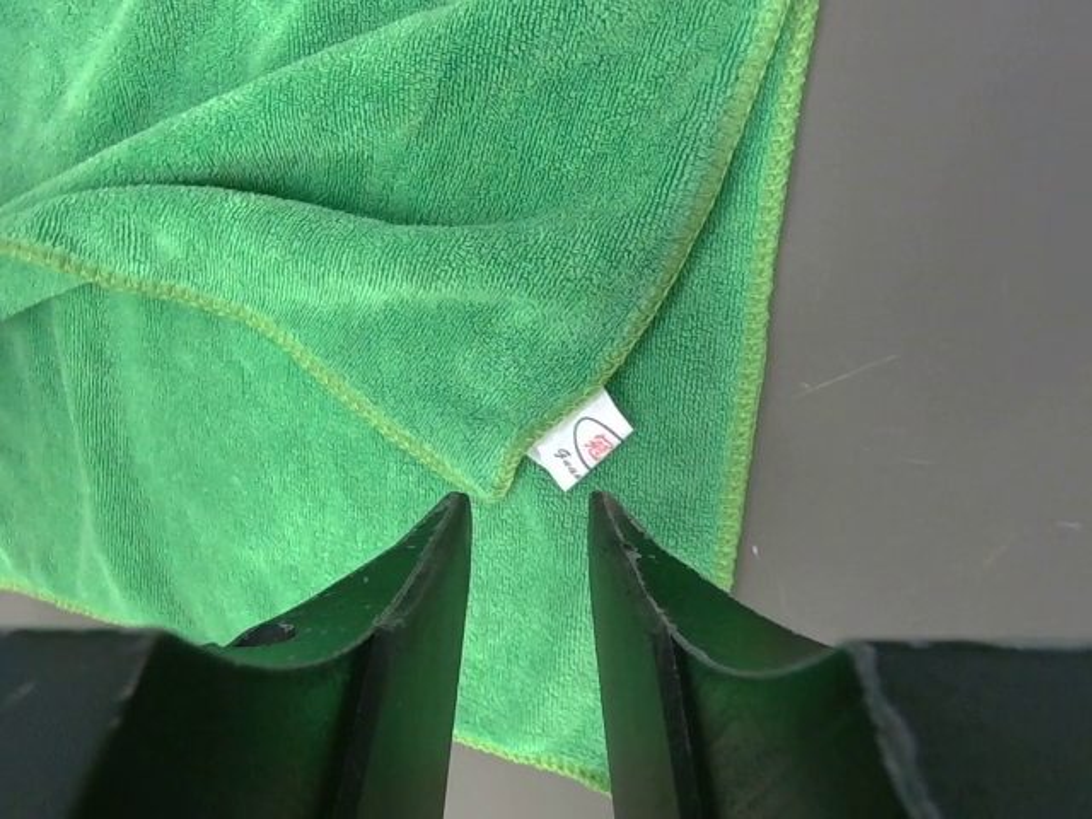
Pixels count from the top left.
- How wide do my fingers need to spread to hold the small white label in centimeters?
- 1.4 centimetres
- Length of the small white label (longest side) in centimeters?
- 2.5 centimetres
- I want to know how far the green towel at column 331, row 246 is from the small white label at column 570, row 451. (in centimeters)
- 7.9 centimetres
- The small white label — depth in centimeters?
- 17.6 centimetres
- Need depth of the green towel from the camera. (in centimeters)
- 16.6 centimetres
